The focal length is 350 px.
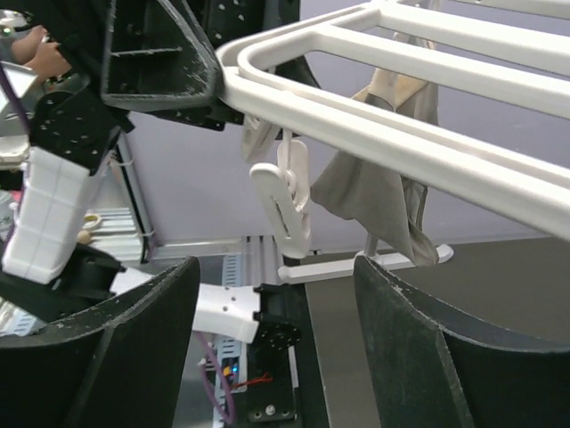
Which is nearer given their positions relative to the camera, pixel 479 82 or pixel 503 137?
pixel 479 82

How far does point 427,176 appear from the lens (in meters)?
0.108

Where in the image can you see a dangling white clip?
(289, 205)

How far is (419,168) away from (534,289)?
754 millimetres

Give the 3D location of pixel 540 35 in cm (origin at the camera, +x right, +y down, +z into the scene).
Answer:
(15.7, -11.2, 21.2)

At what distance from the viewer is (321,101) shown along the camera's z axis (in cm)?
13.0

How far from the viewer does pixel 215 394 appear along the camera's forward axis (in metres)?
0.531

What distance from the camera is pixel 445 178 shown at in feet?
0.343

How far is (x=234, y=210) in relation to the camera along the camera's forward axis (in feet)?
2.537

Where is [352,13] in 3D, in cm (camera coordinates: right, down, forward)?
(4.4, -13.4, 22.8)

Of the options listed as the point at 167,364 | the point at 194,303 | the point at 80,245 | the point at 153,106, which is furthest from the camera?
the point at 80,245

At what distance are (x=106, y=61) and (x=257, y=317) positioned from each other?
0.364 metres

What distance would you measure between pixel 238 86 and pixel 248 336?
397mm

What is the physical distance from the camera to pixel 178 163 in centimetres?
69.2

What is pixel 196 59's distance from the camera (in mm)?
145

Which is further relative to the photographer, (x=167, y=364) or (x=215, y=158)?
(x=215, y=158)

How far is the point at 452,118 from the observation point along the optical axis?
68.4cm

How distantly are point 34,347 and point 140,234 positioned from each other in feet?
2.478
